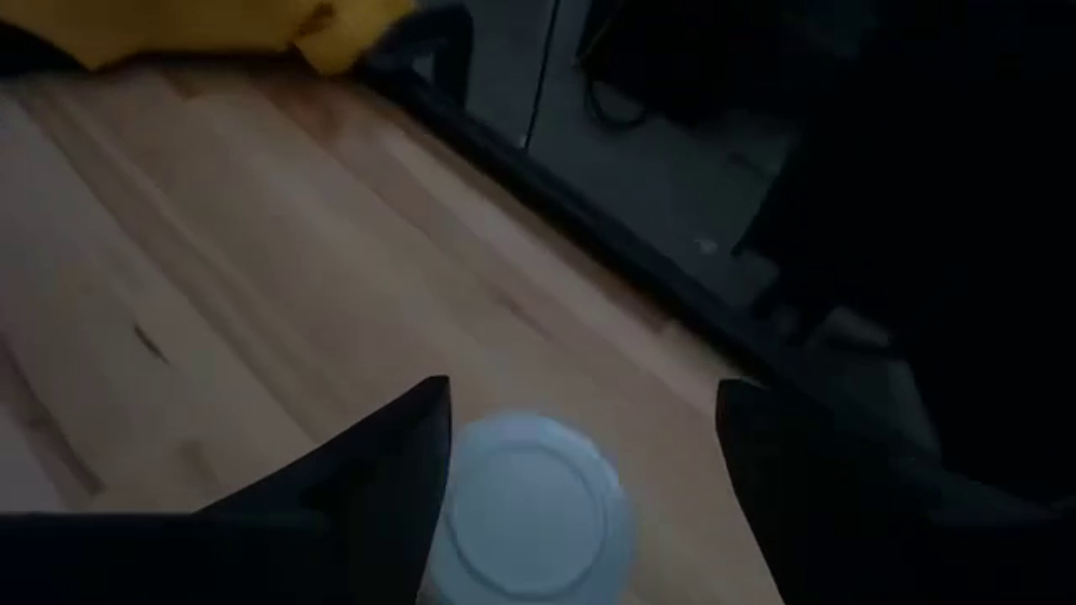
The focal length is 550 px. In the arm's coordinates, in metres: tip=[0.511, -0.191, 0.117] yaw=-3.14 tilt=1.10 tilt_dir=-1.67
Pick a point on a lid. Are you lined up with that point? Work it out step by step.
Lid: pixel (530, 506)
Going straight down, the gripper lands at: (572, 439)
Gap right in the image ~ -0.009 m
Gap up in the image ~ -0.017 m
Image right, in the arm's axes = (cos(yaw), sin(yaw)) = (cos(-3.14), sin(-3.14)) = (-1.000, -0.002)
Image up, in the arm's axes = (-sin(yaw), cos(yaw)) = (0.002, -1.000)
Move = gap right * image right + gap up * image up = -0.009 * (-1.000, -0.002) + (-0.017) * (0.002, -1.000) = (0.009, 0.017) m
Goal = tip + move = (0.511, -0.191) + (0.009, 0.017) = (0.520, -0.174) m
Distance to move = sqrt(0.009**2 + 0.017**2) = 0.019 m
Lined up (within 0.02 m)? 0.019 < 0.02, so yes
